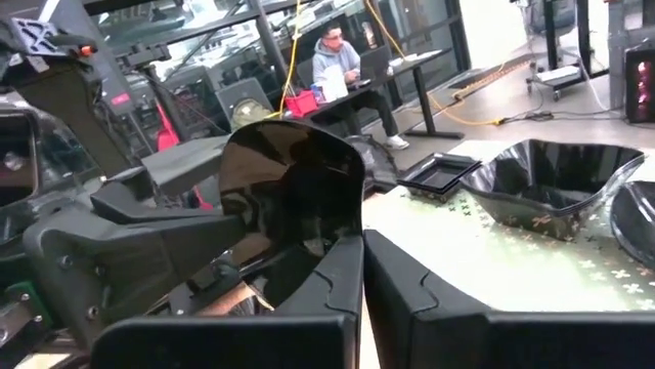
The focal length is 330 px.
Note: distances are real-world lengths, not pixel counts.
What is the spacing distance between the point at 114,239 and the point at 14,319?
0.040m

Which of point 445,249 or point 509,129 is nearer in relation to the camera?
point 445,249

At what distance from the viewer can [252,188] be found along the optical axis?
0.500 ft

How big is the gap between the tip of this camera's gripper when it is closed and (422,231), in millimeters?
189

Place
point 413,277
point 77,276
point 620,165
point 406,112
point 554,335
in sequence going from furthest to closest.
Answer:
point 406,112, point 620,165, point 77,276, point 413,277, point 554,335

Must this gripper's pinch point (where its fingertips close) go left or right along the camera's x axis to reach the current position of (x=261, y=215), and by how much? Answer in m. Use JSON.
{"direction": "left", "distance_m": 0.044}

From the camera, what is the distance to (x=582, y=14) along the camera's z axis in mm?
2801

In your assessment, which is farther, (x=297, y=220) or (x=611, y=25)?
(x=611, y=25)

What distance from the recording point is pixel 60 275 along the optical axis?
0.129m

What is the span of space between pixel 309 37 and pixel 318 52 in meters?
0.759

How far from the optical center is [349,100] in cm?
268.3

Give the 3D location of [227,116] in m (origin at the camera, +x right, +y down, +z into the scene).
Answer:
(-1.055, -0.676, 3.287)

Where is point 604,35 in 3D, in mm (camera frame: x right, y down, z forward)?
(2343, -1295, 2860)

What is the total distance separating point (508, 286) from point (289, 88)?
2751mm

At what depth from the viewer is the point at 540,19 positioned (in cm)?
351.9

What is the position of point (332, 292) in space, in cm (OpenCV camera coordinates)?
(0.0, 2.1, 6.5)

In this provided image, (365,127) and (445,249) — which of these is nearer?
(445,249)

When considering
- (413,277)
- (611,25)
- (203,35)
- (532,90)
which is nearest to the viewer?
(413,277)

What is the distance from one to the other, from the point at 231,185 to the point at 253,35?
11.748 ft

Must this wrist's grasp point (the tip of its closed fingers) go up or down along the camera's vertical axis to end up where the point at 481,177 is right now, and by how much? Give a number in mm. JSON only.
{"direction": "up", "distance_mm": 24}

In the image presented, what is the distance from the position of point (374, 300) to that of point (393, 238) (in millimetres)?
211

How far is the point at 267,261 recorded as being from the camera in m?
0.155

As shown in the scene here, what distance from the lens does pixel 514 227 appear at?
0.818ft

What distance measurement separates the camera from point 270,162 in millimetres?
143

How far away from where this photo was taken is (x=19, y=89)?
34.1cm

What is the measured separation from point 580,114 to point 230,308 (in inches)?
124.43

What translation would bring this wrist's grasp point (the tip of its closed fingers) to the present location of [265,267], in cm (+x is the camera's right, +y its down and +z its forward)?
(-4.3, 2.0, 4.6)
